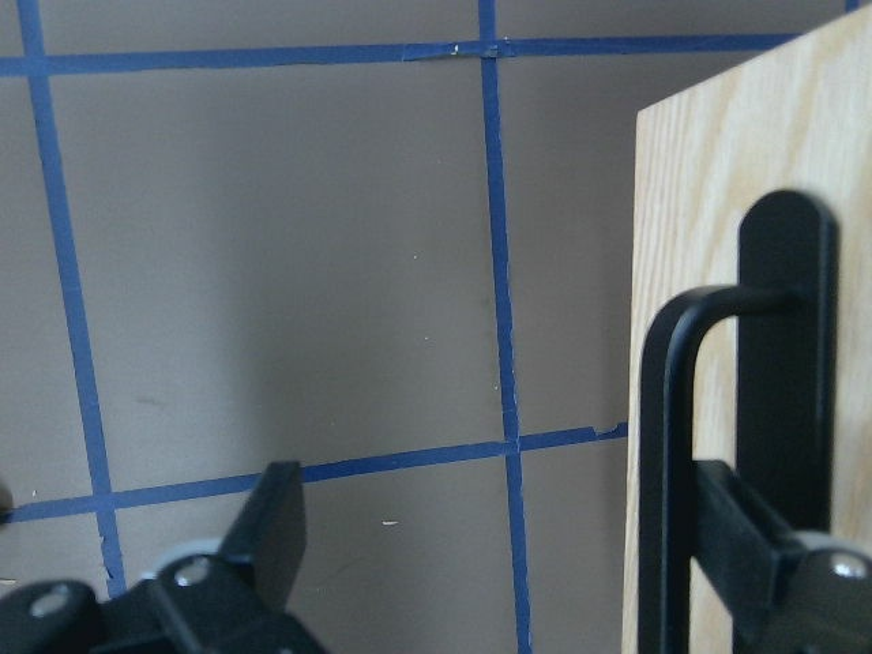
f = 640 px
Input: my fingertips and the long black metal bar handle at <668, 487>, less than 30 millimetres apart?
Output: no
